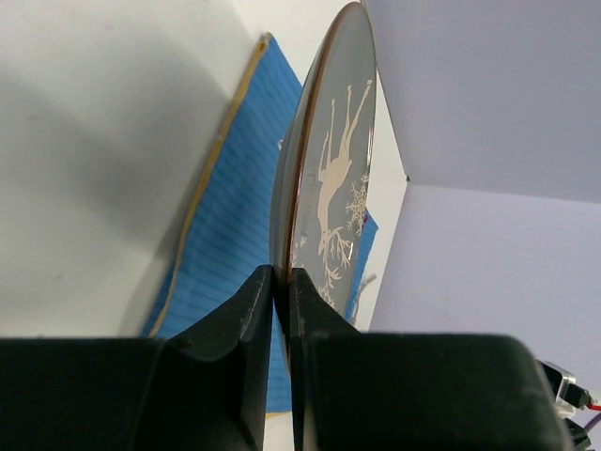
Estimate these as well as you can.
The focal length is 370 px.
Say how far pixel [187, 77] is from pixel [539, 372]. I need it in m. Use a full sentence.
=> A string stretched from pixel [187, 77] to pixel [539, 372] would measure 0.304 m.
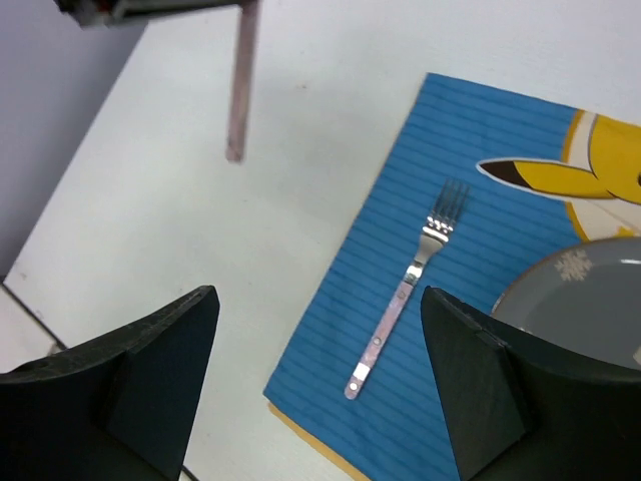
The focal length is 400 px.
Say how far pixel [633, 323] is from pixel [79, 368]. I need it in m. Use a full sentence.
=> A string stretched from pixel [633, 323] to pixel [79, 368] would measure 0.353 m.
